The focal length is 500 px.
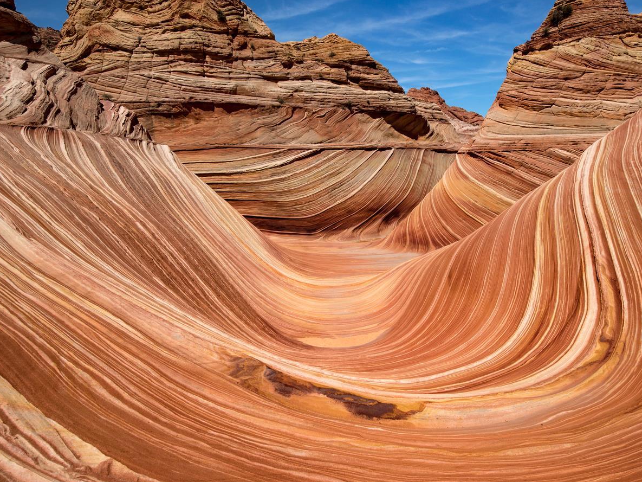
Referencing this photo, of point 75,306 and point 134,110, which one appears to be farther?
point 134,110

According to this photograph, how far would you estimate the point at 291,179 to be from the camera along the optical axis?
362 inches

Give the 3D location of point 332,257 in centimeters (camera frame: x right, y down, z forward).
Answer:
(19, 25, 746)

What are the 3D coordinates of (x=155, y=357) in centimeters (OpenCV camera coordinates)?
(-61, 43, 186)

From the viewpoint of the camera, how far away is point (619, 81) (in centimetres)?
778

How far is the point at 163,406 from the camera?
155 cm

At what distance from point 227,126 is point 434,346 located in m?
7.24

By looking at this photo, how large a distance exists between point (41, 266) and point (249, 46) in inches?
351

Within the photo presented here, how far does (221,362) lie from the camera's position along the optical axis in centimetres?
200

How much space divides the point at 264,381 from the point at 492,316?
5.10 feet

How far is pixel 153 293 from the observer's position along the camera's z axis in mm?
2557

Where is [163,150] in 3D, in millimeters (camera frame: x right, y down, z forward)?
(-1680, -969, 5471)

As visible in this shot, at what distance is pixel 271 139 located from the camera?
9.32 metres

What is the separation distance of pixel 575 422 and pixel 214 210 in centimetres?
396

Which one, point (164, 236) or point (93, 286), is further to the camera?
point (164, 236)

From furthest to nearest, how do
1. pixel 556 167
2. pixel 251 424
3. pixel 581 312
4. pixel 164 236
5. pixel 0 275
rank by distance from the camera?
pixel 556 167 > pixel 164 236 > pixel 581 312 > pixel 0 275 > pixel 251 424

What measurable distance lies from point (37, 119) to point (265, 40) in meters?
7.21

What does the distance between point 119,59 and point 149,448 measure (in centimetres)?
924

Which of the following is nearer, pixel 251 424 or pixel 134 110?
pixel 251 424

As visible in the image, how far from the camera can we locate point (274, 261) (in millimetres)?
5165

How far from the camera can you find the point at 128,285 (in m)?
2.43

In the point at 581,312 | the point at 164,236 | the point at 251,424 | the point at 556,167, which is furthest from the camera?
the point at 556,167

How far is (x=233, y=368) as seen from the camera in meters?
1.97
